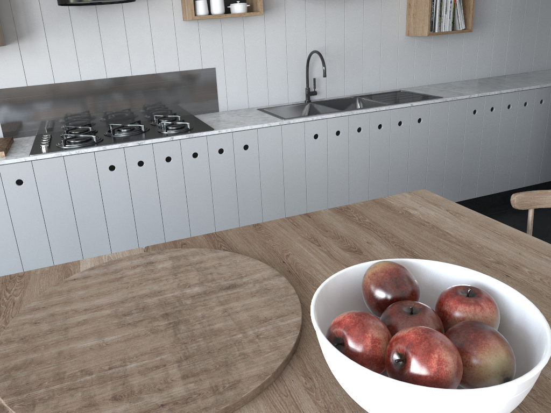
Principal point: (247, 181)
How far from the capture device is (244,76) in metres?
3.25

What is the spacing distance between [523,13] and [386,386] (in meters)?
4.26

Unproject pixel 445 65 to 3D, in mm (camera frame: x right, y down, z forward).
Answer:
(1570, -916, 3781)

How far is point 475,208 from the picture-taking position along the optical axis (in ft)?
11.6

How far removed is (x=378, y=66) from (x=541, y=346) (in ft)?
10.5

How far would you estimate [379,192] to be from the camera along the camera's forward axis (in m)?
3.20

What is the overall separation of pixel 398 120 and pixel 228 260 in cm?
226

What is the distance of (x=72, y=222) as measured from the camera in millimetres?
2560

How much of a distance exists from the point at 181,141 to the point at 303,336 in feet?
6.17

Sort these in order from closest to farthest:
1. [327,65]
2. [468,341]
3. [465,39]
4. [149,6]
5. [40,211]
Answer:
[468,341]
[40,211]
[149,6]
[327,65]
[465,39]

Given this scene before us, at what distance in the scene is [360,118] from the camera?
2985 millimetres

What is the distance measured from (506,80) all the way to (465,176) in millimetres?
945

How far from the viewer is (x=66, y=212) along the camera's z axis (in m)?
2.53

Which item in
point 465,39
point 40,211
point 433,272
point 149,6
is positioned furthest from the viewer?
point 465,39

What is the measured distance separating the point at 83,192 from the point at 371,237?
1750 millimetres

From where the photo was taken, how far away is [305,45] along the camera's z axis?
333 centimetres

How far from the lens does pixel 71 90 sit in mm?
2903

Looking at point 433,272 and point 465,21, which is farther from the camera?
point 465,21

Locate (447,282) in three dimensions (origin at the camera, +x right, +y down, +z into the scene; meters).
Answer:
(0.33, 0.17, 0.79)

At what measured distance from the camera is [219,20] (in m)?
3.08

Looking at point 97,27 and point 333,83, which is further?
point 333,83

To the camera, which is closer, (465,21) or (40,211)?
(40,211)

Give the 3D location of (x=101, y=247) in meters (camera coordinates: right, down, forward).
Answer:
(-0.81, 0.37, 2.65)
